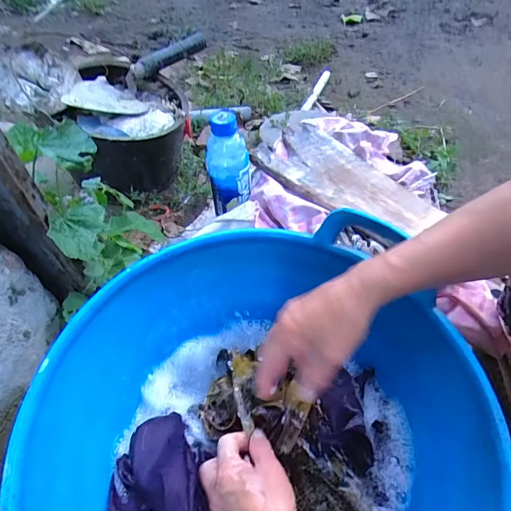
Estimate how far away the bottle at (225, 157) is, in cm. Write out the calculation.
Edge pixels: (217, 112), (237, 206)
Real span ≈ 16.2 cm
Apparent span = √((237 - 217)² + (206 - 112)²) = 96 px
Focal length ≈ 370 px
Depth = focal length · real span / apparent span = 370 · 16.2 / 96 = 62.4 cm
